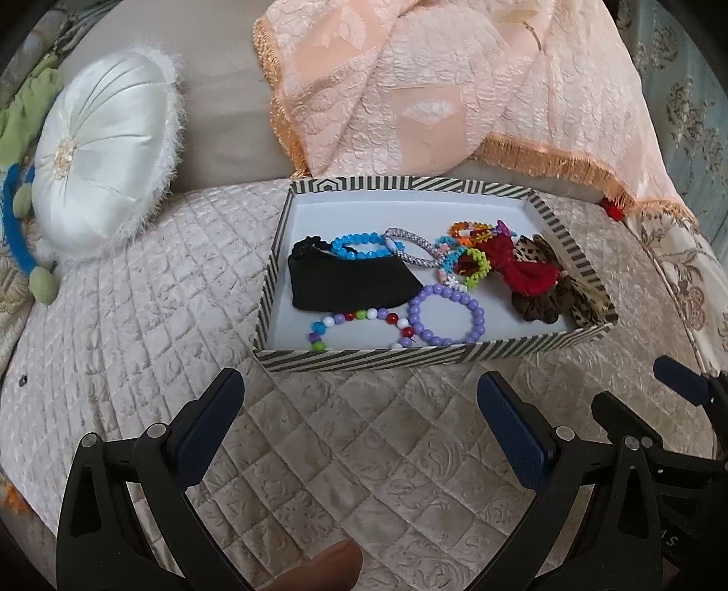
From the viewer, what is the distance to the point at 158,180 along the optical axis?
11.47 inches

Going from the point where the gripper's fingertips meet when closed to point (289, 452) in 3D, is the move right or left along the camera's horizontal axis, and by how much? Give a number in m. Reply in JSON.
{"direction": "left", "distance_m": 0.049}

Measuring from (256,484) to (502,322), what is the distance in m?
0.240

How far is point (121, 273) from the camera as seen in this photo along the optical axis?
281 millimetres

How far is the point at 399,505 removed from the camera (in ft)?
0.470

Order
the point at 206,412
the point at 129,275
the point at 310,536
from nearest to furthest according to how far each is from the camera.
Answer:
the point at 206,412 → the point at 310,536 → the point at 129,275

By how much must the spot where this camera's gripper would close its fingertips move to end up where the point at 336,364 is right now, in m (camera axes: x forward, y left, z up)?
(0.063, 0.016, -0.012)

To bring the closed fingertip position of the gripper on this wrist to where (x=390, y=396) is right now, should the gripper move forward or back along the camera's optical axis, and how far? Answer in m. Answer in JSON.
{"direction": "forward", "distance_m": 0.066}

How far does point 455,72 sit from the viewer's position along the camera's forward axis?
0.919 ft

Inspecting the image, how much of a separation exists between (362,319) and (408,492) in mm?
141

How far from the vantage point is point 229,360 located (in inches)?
8.40

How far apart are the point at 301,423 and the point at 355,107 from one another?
0.382 metres

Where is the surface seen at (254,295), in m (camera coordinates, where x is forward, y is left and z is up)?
(0.257, 0.102, 0.002)

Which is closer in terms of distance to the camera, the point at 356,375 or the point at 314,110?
the point at 356,375

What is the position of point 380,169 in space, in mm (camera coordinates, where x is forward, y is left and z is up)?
(382, -29, 189)

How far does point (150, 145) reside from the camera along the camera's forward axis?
262mm

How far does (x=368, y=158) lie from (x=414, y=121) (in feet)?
0.295

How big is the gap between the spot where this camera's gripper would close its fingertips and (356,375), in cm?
7.9

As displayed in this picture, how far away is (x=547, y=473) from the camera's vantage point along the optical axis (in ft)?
0.168

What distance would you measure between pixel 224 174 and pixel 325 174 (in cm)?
19.8

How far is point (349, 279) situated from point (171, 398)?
0.184 metres

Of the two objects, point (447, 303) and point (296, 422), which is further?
point (447, 303)

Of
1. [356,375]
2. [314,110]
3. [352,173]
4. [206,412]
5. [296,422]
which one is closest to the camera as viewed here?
[206,412]

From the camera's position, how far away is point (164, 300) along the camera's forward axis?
25.5 centimetres

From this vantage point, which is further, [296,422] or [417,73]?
[417,73]

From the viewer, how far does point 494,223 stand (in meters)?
0.321

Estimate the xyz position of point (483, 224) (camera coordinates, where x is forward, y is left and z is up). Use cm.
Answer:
(31.9, -15.4, 9.2)
